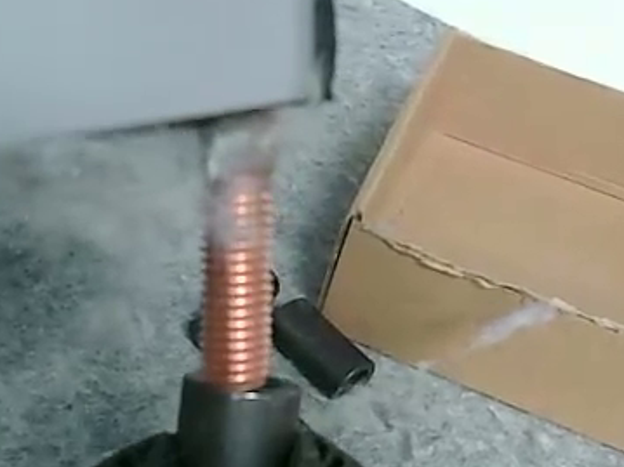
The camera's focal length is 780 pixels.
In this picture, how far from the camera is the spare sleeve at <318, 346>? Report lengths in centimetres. 24.7 cm.
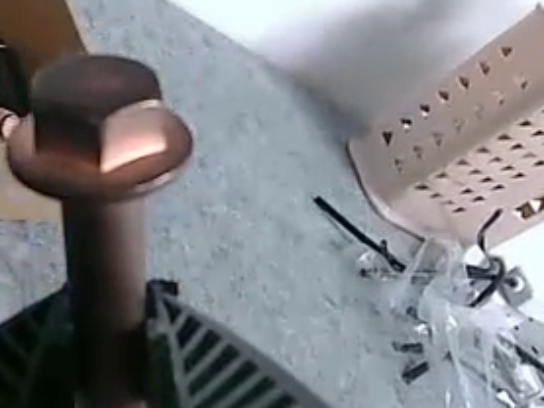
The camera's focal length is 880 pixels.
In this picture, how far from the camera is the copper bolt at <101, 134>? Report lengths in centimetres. 10.3 cm.
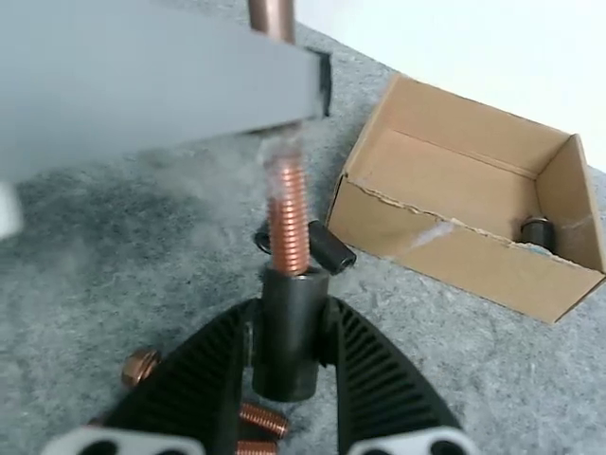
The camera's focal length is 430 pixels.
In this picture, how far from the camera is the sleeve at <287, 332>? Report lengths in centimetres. 11.6 cm.
